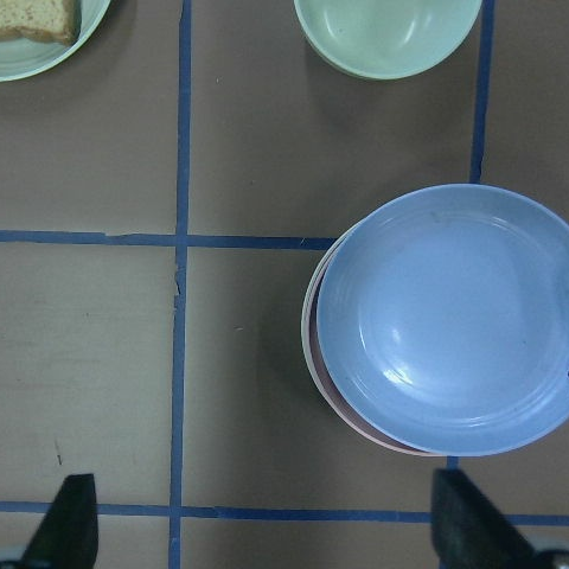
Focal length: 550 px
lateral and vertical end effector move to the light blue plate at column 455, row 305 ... Right by 17.8 centimeters, up by 1.3 centimeters
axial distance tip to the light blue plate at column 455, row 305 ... 28.1 centimeters
